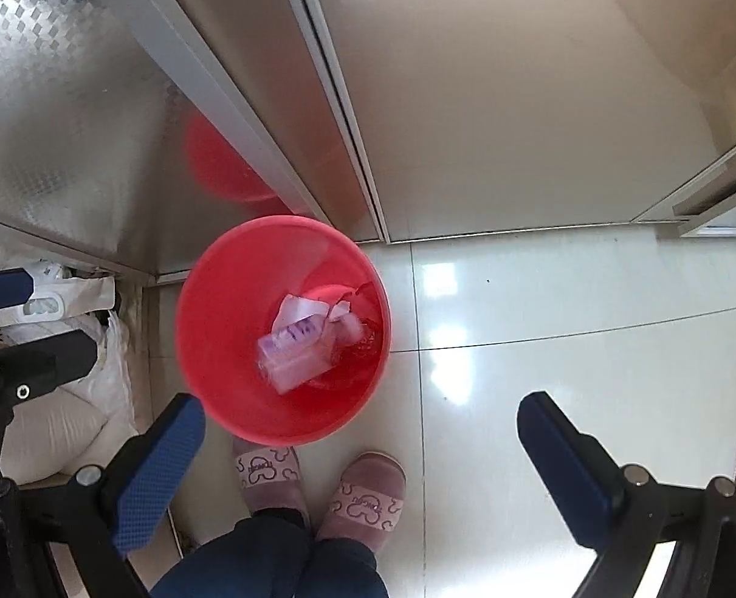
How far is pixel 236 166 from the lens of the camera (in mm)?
252

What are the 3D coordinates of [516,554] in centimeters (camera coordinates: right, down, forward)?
(24.1, 41.7, 46.4)

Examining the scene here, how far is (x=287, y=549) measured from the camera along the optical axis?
0.385m

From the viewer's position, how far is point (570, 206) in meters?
0.392

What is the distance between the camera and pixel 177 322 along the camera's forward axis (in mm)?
326

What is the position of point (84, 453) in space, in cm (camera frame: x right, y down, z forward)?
(-40.7, 22.8, 38.7)

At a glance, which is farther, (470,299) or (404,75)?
(470,299)

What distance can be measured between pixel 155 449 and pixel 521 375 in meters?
0.515

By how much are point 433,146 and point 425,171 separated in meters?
0.040

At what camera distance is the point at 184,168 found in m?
0.239

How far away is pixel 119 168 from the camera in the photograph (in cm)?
21.6

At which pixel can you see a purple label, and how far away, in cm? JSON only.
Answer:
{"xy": [299, 329], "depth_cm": 46.1}

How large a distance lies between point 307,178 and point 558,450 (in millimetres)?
262

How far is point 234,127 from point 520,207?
323 mm

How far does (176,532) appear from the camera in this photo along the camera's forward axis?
49.7 centimetres

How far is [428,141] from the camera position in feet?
0.807

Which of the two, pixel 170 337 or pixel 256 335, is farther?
pixel 170 337
